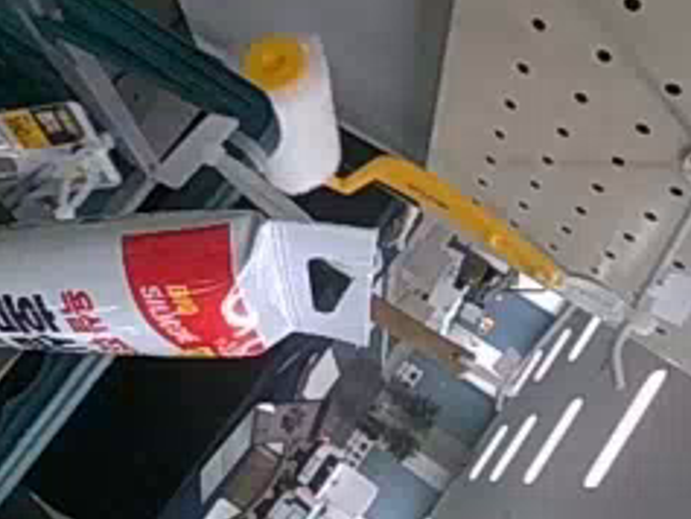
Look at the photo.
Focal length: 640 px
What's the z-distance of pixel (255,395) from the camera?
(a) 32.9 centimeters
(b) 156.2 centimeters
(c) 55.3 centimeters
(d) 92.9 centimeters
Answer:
(b) 156.2 centimeters
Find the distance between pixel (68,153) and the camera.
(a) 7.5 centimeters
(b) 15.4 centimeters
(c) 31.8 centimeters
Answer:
(c) 31.8 centimeters
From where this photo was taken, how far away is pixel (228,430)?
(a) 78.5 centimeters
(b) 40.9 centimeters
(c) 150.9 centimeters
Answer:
(c) 150.9 centimeters
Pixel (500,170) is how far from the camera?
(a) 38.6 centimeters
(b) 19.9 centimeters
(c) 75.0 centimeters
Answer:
(a) 38.6 centimeters
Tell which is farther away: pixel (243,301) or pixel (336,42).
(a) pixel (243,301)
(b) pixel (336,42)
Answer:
(b) pixel (336,42)
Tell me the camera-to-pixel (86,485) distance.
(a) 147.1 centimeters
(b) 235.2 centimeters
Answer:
(a) 147.1 centimeters
